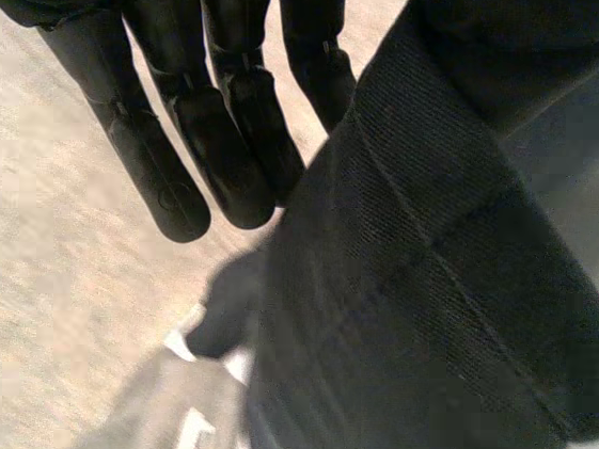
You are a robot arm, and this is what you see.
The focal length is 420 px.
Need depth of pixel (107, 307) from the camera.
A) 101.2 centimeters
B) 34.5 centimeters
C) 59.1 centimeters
C
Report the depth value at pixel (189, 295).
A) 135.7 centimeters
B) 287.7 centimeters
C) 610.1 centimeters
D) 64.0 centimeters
D
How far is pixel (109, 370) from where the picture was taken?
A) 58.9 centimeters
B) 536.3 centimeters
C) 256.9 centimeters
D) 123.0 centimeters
A
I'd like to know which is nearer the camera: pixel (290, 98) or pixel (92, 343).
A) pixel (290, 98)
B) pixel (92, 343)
B
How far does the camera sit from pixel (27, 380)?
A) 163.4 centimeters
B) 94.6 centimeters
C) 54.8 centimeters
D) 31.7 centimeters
C
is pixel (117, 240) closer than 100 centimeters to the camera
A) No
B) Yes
B
